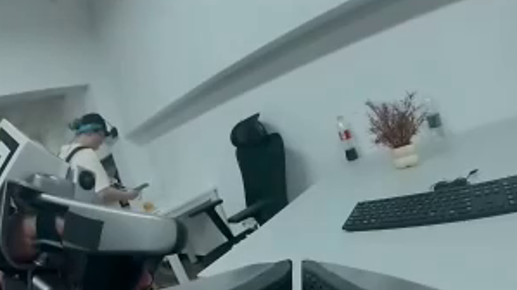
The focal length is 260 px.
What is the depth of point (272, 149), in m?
1.493
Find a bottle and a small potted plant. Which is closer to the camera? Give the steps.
Bottle: pixel (346, 138), depth ≈ 133.8 cm
Small potted plant: pixel (393, 123), depth ≈ 89.2 cm
Comparison: 89.2 < 133.8
Closer to the camera: small potted plant
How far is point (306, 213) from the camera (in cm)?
82.4
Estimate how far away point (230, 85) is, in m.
1.738
